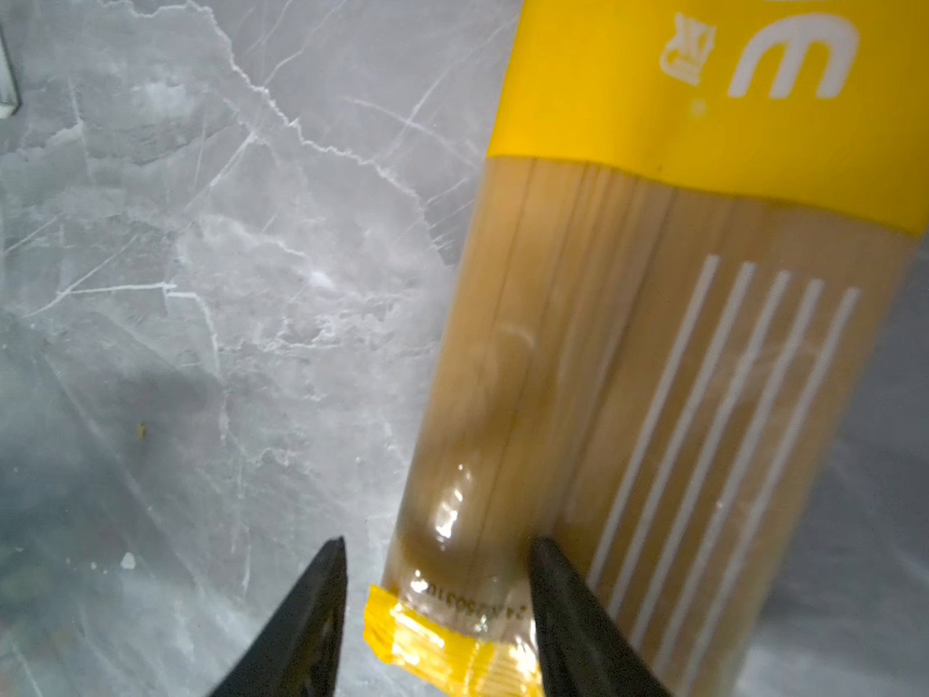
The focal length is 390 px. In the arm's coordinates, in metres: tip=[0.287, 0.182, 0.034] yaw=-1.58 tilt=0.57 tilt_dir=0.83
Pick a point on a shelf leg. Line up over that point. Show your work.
Shelf leg: pixel (0, 65)
Going straight down, the gripper lands at: (430, 558)
Error right in the image ≈ -0.267 m
Error up in the image ≈ 0.174 m
Image right, in the arm's axes = (cos(yaw), sin(yaw)) = (cos(-1.58), sin(-1.58)) = (-0.009, -1.000)
Image up, in the arm's axes = (-sin(yaw), cos(yaw)) = (1.000, -0.009)
Move = error right × image right + error up × image up = -0.267 × (-0.009, -1.000) + 0.174 × (1.000, -0.009) = (0.176, 0.265) m
Target = tip + move = (0.287, 0.182) + (0.176, 0.265) = (0.463, 0.447) m
Length of the move = √(0.176² + 0.265²) = 0.318 m
Lined up before the move (within 0.02 m)? 0.318 ≥ 0.02, so no
